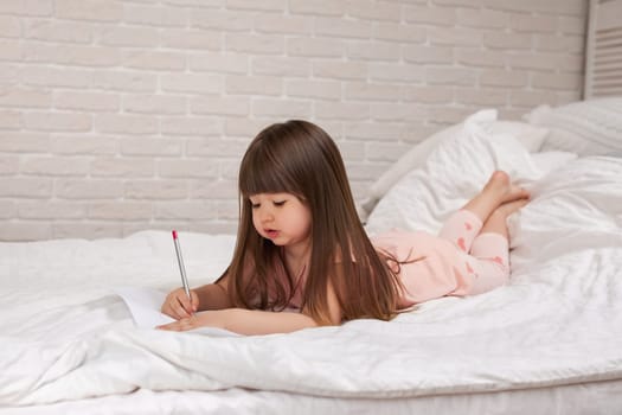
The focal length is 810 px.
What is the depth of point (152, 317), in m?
1.369
